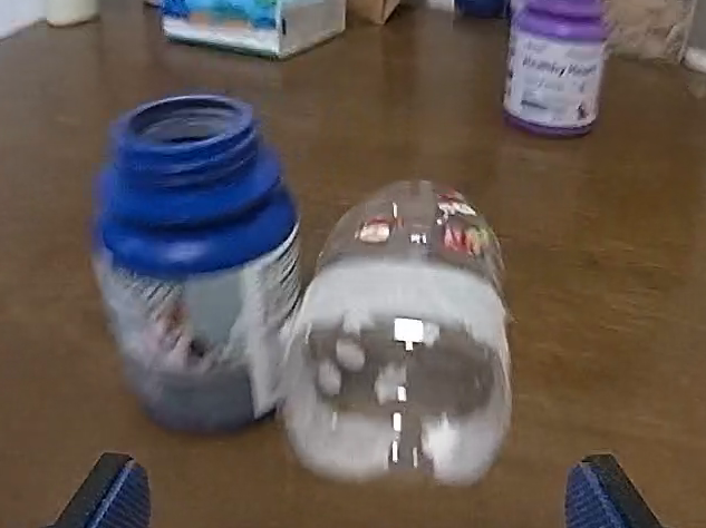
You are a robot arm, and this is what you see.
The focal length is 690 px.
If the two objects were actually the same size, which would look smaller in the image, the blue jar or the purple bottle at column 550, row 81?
the purple bottle

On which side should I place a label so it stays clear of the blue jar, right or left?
right

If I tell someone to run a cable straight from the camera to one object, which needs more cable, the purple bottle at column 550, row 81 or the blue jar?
the purple bottle

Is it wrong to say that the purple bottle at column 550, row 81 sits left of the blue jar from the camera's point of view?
yes

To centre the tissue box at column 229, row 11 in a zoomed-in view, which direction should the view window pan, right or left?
left

